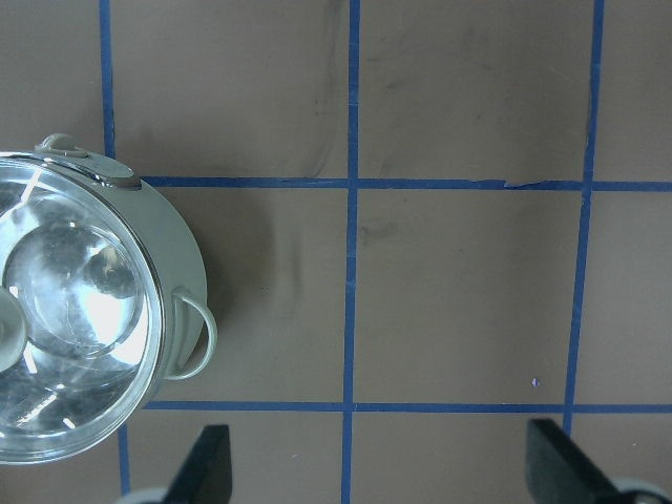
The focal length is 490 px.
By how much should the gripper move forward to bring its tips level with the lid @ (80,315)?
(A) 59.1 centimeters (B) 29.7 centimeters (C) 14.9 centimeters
B
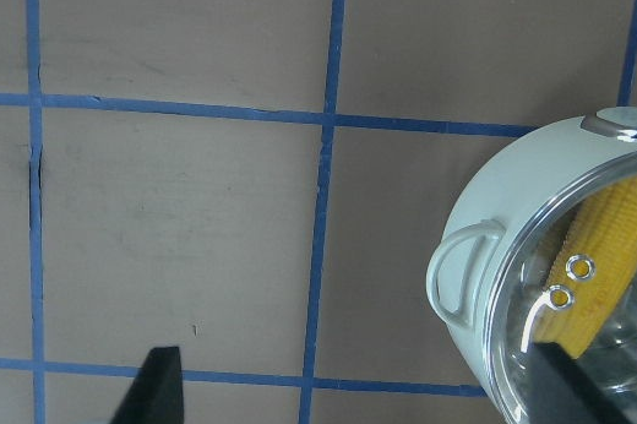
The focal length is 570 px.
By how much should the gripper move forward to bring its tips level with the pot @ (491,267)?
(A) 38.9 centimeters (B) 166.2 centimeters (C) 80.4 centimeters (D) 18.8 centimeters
D
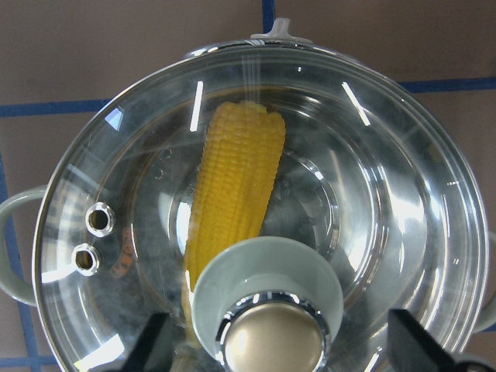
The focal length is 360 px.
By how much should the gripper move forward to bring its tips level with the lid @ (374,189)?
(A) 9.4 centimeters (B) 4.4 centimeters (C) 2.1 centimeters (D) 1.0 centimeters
A
